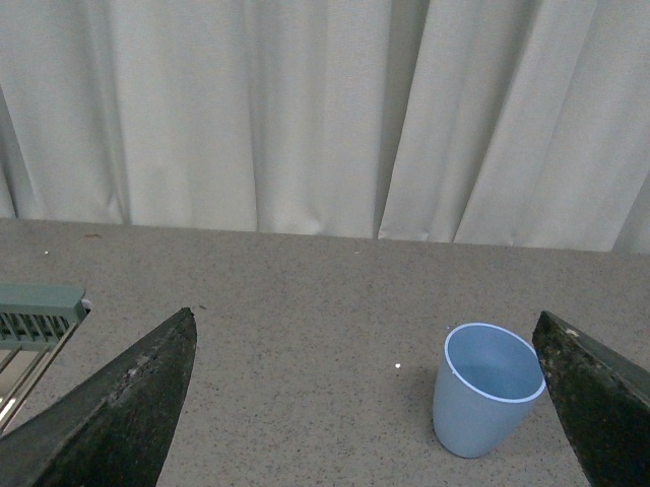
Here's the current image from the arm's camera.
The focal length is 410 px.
Of the spot at pixel column 236, row 458 and the spot at pixel column 610, row 95, the camera is farther from the spot at pixel column 610, row 95.
Along the camera's viewing axis, the spot at pixel column 228, row 107 is 21.6 inches out.
The estimated depth of the spot at pixel column 212, row 415 from the camera is 14.9 inches.
As the crow flies, the spot at pixel column 236, row 458 to the spot at pixel column 212, row 415 is 1.9 inches.
As for the spot at pixel column 587, row 464 and the spot at pixel column 618, row 291, the farther away is the spot at pixel column 618, row 291.
